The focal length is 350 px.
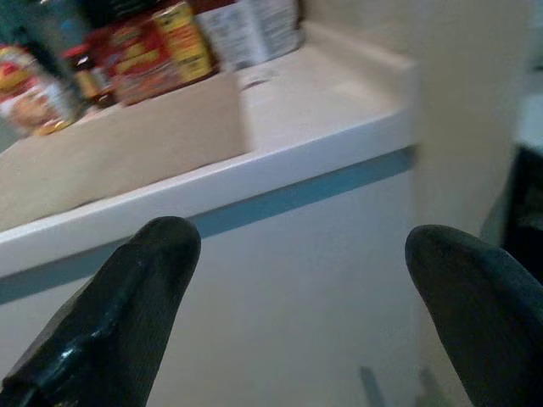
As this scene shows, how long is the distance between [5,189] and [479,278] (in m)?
0.434

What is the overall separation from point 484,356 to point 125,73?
597mm

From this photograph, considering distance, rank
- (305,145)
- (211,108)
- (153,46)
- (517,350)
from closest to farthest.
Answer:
(517,350)
(305,145)
(211,108)
(153,46)

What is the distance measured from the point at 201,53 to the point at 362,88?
12.16 inches

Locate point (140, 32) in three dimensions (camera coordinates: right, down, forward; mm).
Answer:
(-201, -258, 513)

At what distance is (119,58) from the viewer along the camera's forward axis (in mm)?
537

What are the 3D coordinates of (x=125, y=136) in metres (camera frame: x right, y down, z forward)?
(-0.175, -0.080, 0.403)

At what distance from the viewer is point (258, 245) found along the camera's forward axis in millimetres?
290

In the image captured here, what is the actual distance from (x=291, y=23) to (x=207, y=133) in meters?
0.270

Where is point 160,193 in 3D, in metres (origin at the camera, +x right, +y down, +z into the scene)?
(-0.084, -0.008, 0.254)

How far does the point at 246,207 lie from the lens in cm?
27.3

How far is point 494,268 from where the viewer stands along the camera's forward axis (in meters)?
0.070

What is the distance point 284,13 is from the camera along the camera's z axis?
48.9 centimetres

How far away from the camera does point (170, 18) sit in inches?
19.77

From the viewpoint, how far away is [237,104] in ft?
1.262

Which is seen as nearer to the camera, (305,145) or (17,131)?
(305,145)

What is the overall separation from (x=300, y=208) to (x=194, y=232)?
194 mm

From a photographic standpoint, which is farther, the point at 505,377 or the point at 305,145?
the point at 305,145

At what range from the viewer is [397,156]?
0.913 ft

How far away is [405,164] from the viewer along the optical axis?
0.285 metres

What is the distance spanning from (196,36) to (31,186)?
1.015 ft

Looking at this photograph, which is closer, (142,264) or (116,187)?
(142,264)

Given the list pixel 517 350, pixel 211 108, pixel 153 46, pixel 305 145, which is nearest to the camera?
pixel 517 350
